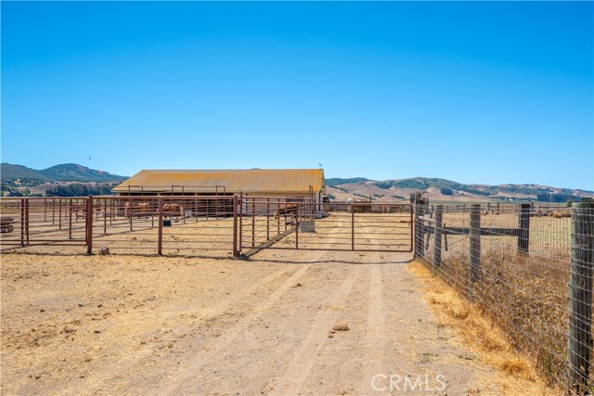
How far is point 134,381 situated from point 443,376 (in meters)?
3.24

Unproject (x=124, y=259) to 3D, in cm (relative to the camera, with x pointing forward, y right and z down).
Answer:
(1346, -519, 185)

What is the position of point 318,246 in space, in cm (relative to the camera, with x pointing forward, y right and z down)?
(1703, 83, 184)

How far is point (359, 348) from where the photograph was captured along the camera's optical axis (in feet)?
18.4

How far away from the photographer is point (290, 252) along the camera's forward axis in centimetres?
1509

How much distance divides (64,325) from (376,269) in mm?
7650

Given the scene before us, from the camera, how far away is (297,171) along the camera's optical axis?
155ft

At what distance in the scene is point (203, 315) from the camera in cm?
727

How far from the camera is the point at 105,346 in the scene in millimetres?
5793

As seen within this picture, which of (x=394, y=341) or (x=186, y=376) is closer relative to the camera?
(x=186, y=376)

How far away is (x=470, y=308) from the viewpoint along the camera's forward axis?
6.93m

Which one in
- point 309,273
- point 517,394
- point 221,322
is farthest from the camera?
point 309,273

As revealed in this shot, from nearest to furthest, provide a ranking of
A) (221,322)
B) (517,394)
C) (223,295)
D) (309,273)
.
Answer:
(517,394)
(221,322)
(223,295)
(309,273)

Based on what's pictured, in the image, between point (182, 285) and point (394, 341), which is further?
point (182, 285)

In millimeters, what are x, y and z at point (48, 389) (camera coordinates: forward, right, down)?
(4527, -2516, 1938)

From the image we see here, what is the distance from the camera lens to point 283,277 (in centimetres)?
1074

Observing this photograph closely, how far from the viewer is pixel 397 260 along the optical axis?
13.5m

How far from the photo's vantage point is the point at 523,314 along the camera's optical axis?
5.84m

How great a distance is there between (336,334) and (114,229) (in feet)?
66.5

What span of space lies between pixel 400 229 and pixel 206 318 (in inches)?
716

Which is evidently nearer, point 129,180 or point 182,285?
point 182,285

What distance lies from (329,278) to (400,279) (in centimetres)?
164

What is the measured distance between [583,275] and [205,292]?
692 cm
